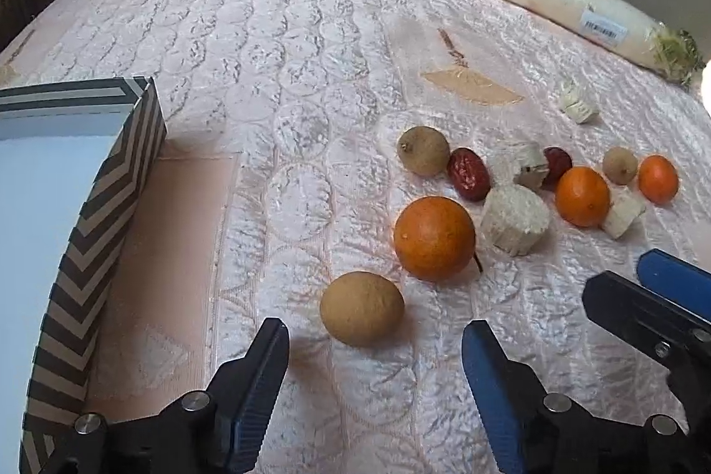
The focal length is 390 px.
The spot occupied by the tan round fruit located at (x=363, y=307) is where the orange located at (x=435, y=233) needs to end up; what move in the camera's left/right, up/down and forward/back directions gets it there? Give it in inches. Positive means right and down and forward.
[-1.0, 0.9, -0.5]
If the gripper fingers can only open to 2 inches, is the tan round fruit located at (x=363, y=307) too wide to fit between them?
No
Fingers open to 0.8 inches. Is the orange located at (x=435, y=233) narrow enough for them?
No
